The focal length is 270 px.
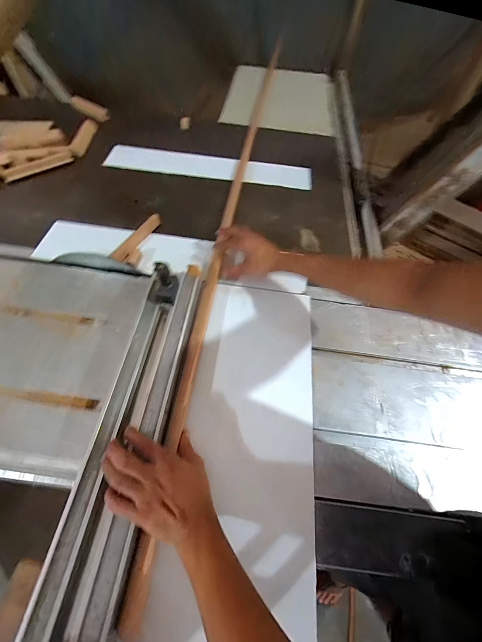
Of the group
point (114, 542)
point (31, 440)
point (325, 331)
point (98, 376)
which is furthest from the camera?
point (325, 331)

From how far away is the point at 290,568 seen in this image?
0.35 metres

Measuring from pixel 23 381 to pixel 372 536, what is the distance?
1.906 feet

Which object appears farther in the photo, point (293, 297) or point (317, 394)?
point (293, 297)

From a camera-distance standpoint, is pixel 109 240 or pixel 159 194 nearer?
pixel 109 240

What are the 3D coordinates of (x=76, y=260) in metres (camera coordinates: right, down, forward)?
(-0.356, -0.130, 0.581)

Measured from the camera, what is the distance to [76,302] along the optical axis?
0.53 metres

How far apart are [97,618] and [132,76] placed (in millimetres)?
1795

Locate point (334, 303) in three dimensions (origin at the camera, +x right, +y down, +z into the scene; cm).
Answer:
(20.0, -3.8, 57.5)

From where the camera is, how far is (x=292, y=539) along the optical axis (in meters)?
0.36

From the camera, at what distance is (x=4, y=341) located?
0.49m

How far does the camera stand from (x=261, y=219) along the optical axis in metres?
0.72

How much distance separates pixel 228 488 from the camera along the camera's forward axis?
390mm

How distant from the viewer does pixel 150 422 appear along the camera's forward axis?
37.8cm

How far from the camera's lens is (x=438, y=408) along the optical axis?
0.48 metres

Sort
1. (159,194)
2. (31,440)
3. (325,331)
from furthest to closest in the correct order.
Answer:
(159,194)
(325,331)
(31,440)

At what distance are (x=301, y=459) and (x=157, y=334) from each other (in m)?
0.30

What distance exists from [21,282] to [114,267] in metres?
0.18

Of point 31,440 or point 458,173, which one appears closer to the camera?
point 31,440

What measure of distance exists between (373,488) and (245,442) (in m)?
0.20

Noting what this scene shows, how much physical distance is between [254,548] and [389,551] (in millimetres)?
181

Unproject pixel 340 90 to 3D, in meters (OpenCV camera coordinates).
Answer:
(0.428, -0.994, 1.156)

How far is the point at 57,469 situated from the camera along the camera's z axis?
40.7cm
